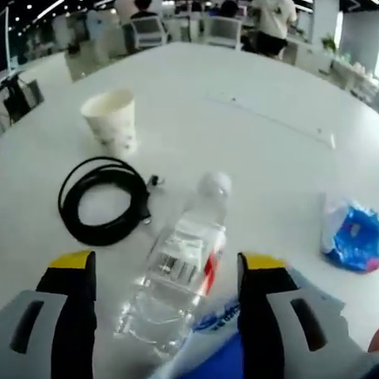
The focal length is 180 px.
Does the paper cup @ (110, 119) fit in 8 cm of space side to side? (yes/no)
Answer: yes
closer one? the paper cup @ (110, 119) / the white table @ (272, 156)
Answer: the paper cup
